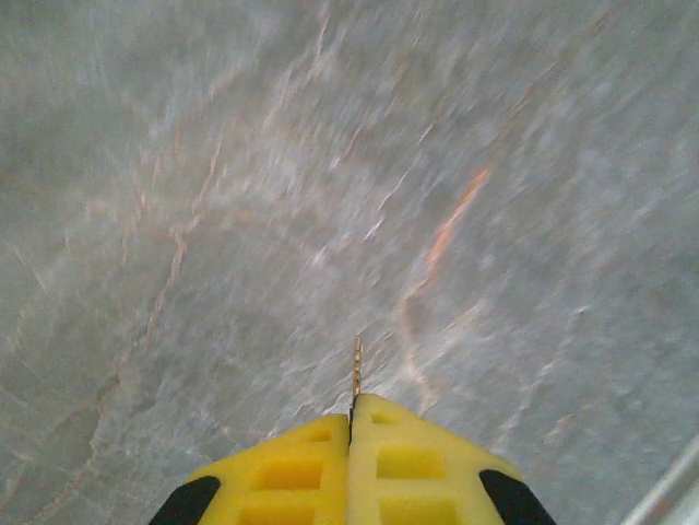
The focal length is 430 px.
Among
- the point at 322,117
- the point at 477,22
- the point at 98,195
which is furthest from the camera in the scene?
the point at 477,22

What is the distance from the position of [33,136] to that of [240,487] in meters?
0.14

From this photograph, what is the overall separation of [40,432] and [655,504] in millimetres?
289

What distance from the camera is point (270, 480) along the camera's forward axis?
0.235 feet

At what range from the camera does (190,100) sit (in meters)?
0.16

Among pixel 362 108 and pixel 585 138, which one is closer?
pixel 362 108

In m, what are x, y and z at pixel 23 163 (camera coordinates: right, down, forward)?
(-0.107, -0.033, 0.142)

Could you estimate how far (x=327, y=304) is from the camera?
0.17m

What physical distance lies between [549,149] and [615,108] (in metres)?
0.05

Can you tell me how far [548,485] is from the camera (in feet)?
0.68

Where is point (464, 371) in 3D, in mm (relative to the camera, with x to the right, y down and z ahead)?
(54, 48, 192)

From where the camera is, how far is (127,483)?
151 millimetres

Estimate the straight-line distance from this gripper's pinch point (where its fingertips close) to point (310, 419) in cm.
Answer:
8.4

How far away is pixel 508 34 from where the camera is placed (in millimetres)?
200

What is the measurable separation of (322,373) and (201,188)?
0.281 feet

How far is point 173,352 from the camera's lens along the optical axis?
15.6cm

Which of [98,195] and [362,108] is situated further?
[362,108]

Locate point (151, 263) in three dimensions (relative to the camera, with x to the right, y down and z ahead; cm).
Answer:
(-6.9, 0.0, 15.4)

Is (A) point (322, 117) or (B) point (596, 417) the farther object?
(B) point (596, 417)

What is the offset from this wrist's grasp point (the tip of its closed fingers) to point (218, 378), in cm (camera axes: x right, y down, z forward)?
(-4.8, 0.9, 6.7)

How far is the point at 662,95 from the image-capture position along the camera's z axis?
0.23 m

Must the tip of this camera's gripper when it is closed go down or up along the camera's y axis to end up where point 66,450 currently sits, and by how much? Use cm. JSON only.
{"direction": "down", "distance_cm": 2.9}

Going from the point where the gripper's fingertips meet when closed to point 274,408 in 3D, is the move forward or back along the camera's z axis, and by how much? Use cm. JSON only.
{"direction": "forward", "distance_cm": 7.4}

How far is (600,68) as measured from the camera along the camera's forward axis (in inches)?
8.53

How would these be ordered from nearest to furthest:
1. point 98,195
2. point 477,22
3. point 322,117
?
point 98,195 < point 322,117 < point 477,22

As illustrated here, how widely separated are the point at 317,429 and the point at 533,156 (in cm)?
17.6

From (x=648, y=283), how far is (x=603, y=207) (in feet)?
0.16
